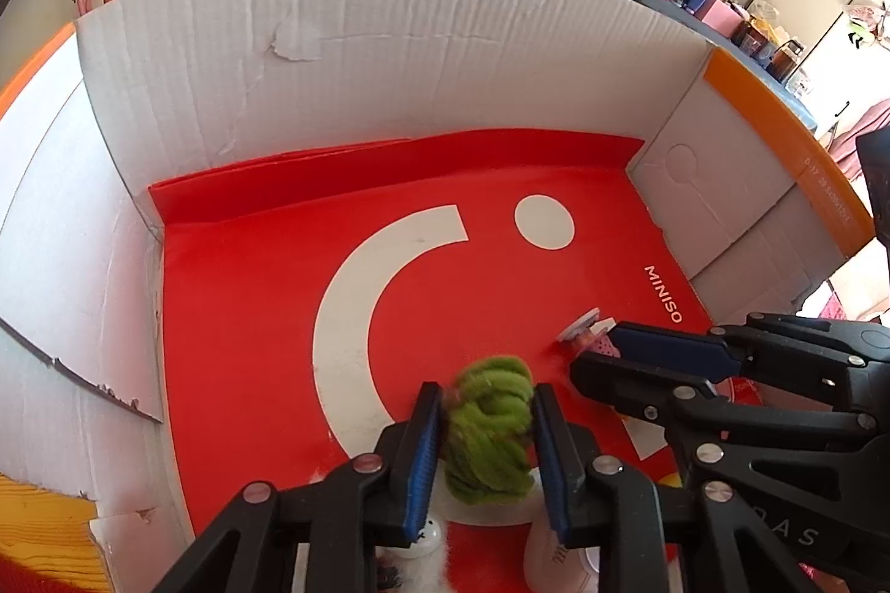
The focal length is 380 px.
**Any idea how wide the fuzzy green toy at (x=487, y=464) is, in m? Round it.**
Approximately 0.02 m

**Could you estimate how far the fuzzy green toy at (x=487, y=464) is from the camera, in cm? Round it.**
Approximately 9 cm

